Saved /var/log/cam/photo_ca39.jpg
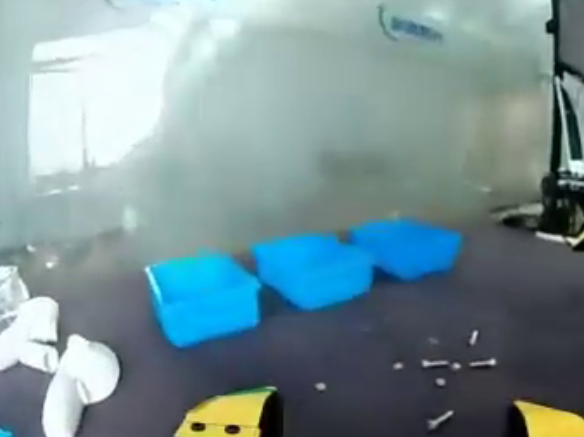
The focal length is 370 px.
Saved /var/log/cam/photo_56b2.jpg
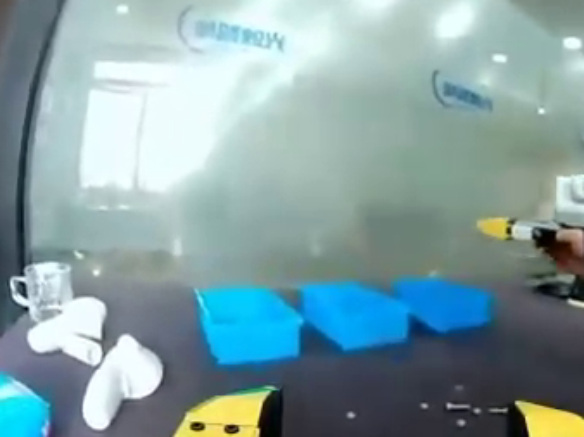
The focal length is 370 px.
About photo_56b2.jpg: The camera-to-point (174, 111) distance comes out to 686 millimeters.
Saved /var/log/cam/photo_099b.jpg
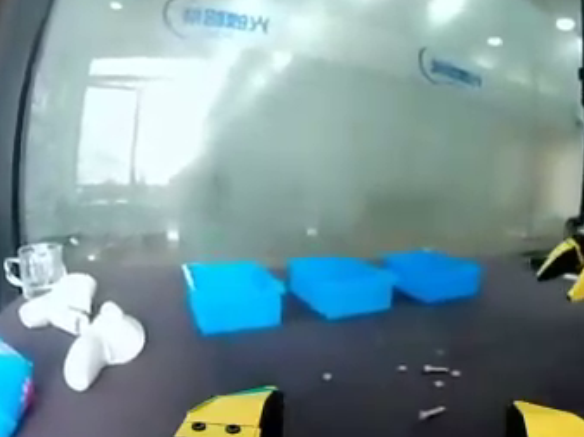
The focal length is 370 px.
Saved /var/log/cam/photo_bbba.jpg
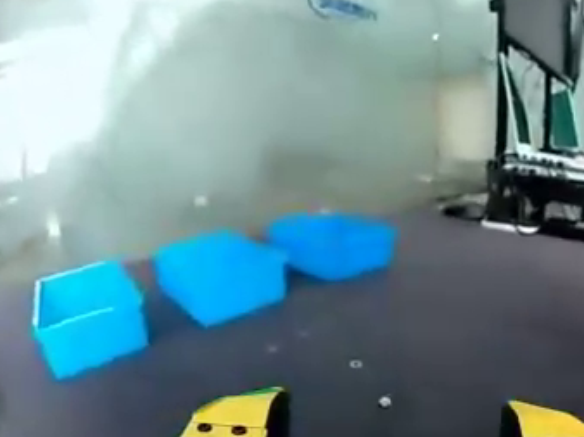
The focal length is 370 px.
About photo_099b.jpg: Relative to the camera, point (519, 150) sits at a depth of 1025 millimeters.
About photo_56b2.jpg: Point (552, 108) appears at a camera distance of 1045 millimeters.
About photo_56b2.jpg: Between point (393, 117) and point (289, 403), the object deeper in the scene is point (393, 117).
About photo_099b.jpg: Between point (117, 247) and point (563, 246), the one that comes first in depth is point (563, 246).
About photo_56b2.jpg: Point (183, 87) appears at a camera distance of 685 millimeters.
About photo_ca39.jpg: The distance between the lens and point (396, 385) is 283 millimeters.
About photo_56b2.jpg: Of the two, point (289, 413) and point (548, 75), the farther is point (548, 75).
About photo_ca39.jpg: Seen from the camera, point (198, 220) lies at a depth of 710 millimeters.
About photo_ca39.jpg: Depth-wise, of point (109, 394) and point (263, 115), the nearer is point (109, 394).
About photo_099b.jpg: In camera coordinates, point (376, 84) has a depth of 835 millimeters.
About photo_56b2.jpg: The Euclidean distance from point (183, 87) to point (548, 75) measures 1209 millimeters.
